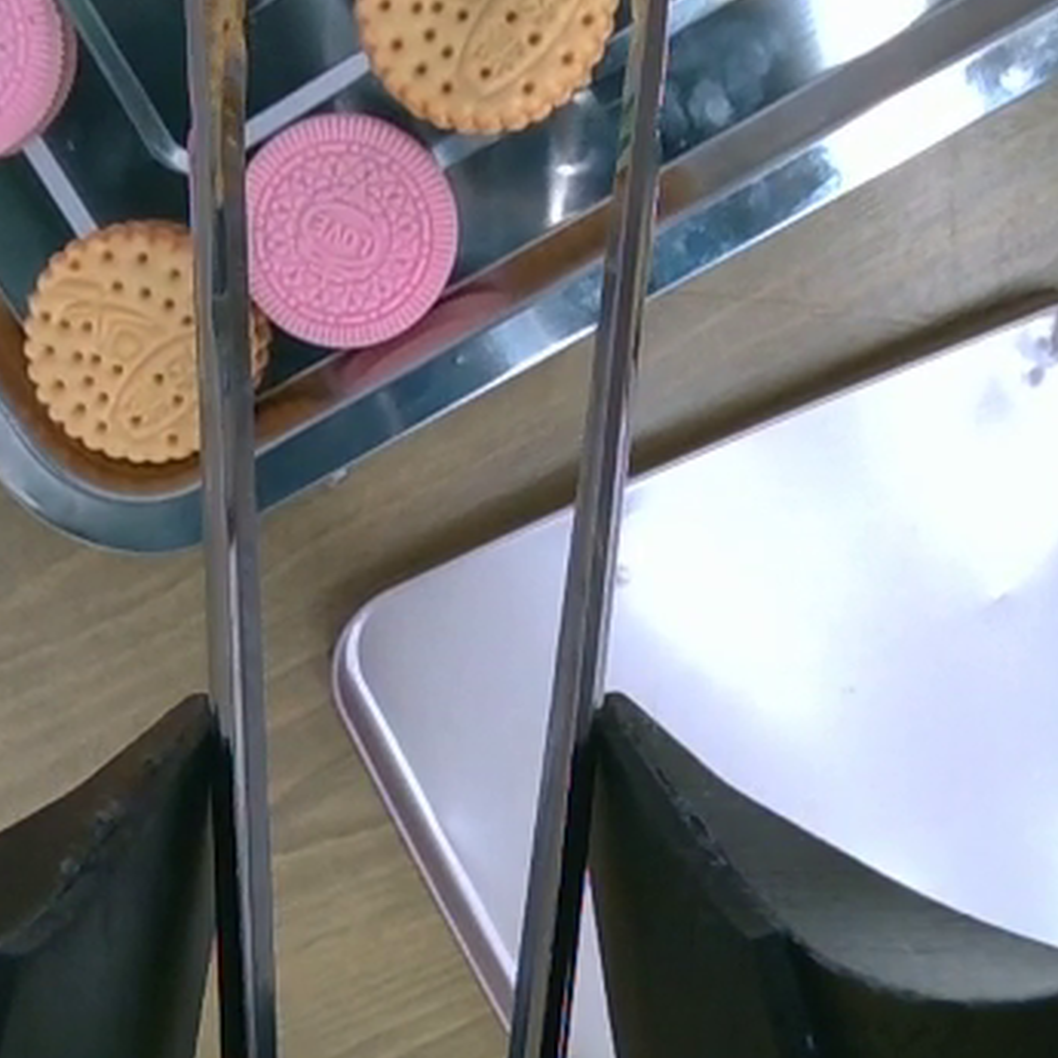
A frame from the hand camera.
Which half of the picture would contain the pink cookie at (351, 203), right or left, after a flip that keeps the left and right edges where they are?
left
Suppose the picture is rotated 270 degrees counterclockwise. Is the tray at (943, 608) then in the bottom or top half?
bottom
